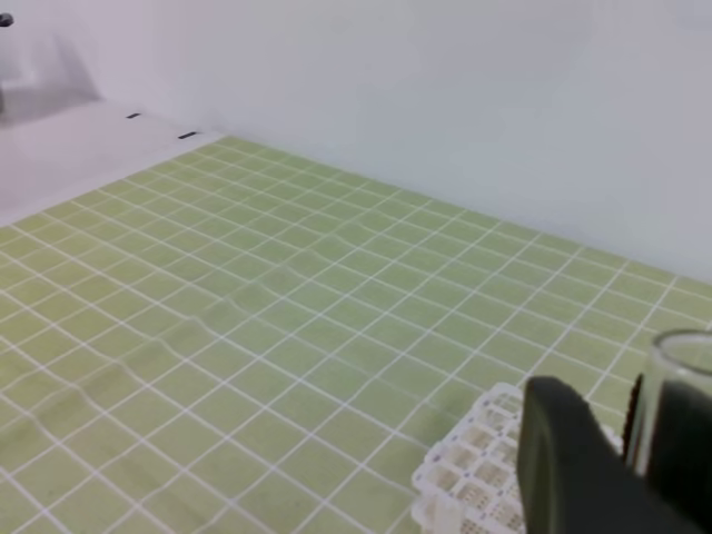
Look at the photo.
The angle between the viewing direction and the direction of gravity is 59°.
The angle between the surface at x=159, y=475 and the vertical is 90°.
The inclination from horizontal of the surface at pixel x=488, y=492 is 2°.
